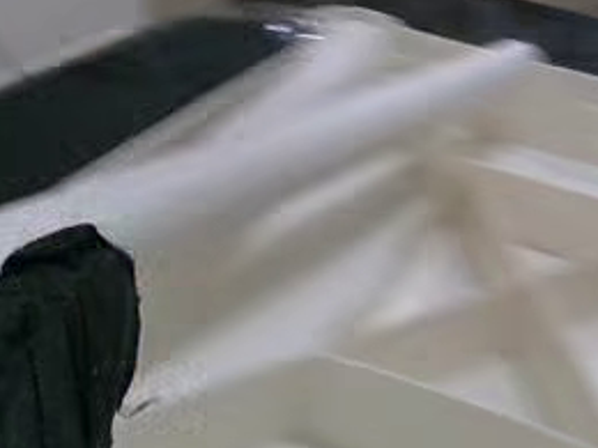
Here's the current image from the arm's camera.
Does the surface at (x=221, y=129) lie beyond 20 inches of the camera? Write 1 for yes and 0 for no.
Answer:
0
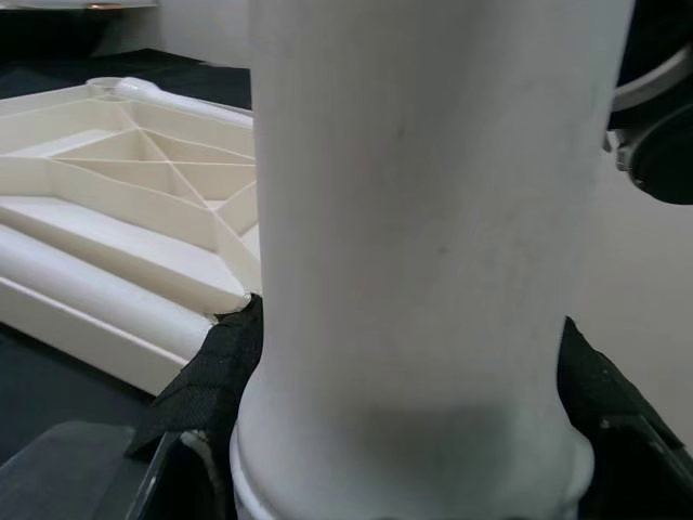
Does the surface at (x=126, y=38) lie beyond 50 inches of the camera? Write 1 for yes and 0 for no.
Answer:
0
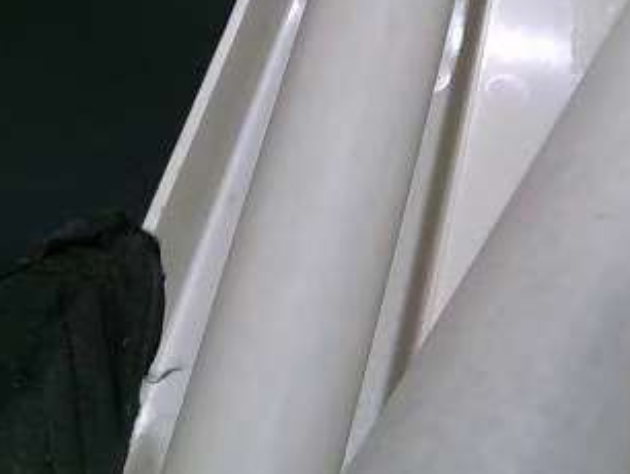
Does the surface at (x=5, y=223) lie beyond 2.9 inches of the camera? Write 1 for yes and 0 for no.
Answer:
1
